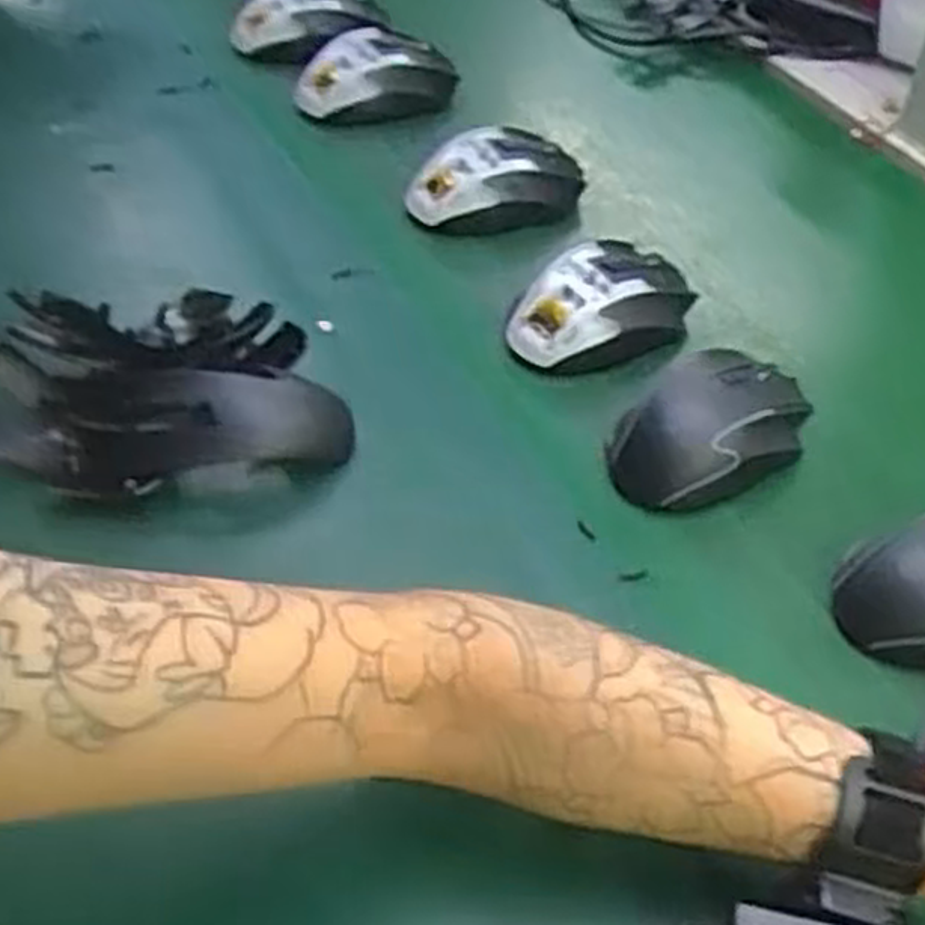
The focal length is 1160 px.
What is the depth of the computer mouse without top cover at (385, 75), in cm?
81.1
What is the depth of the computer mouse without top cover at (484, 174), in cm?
74.3
